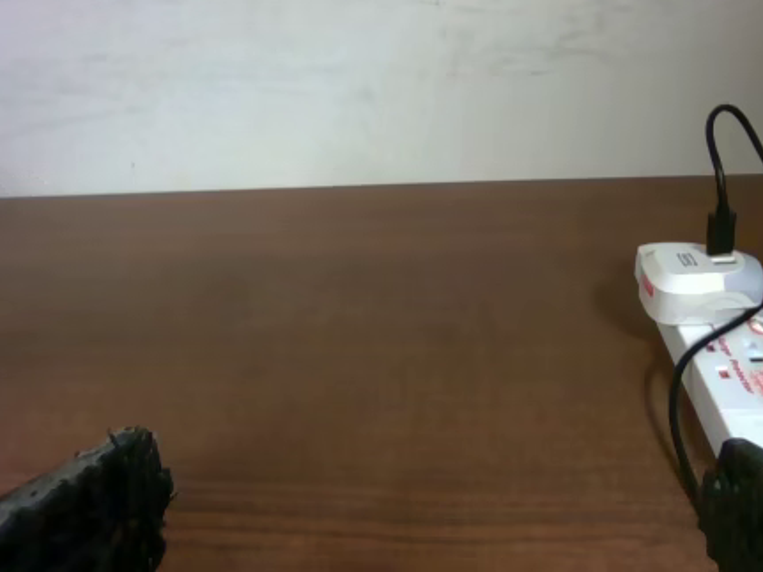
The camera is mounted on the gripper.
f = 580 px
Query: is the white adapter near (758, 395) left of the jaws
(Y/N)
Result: N
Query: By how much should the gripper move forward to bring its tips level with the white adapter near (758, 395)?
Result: 0.168 meters
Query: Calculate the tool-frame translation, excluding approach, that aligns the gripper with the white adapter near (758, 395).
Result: 0.164 meters to the right and 0.120 meters down
